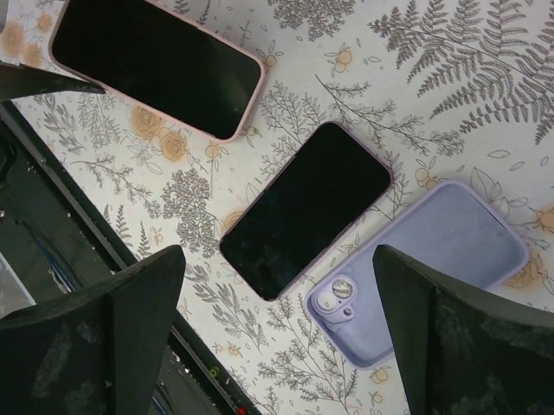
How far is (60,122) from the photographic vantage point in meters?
0.368

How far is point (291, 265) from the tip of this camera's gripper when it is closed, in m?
0.129

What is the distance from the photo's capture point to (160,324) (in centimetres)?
12.2

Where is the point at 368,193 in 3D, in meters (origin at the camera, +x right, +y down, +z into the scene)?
(0.065, -0.013, 0.251)

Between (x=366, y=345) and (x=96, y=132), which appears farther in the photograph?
(x=96, y=132)

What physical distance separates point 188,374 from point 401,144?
0.951ft

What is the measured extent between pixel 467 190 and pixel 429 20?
0.121m

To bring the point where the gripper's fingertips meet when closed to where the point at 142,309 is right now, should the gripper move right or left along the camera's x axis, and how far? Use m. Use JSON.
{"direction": "left", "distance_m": 0.042}

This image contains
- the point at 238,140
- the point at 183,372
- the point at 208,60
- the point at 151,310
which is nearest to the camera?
the point at 151,310

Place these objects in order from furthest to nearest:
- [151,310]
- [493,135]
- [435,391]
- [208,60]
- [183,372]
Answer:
[183,372] → [208,60] → [493,135] → [151,310] → [435,391]

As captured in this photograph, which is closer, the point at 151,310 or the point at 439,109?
the point at 151,310

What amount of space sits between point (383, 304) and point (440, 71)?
0.180 metres

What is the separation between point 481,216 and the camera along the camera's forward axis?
22.9 cm

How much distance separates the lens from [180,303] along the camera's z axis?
0.330m

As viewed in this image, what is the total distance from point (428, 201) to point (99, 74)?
25.7 centimetres

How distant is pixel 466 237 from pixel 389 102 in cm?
11.0

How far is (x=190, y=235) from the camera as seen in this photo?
0.319m

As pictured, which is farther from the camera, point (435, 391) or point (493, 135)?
point (493, 135)

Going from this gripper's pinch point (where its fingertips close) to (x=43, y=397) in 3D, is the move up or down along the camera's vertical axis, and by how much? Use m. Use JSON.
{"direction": "down", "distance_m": 0.017}

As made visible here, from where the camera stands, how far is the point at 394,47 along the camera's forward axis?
0.797 feet

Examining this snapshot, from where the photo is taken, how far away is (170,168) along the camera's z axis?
0.321 m

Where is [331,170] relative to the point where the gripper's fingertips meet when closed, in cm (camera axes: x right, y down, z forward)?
(4.0, -5.0, 11.0)

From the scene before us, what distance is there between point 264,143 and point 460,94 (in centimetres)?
14.9

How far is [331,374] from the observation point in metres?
0.280

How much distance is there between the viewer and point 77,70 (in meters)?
0.246

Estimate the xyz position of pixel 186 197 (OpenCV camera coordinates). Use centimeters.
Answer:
(-8.8, -1.3, 31.7)

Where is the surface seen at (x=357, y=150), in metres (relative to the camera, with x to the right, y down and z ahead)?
(0.057, -0.045, 0.251)
